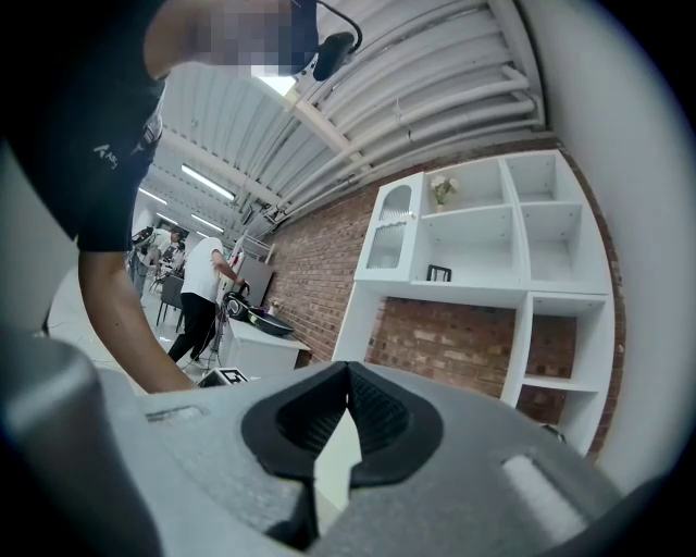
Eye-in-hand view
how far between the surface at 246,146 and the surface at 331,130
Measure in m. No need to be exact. 1.45 metres
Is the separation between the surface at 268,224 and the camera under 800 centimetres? yes
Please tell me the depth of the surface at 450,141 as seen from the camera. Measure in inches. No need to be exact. 39 inches
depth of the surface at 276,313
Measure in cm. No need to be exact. 190 centimetres
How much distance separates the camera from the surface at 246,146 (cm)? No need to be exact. 181 centimetres
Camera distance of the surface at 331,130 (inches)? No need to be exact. 55 inches
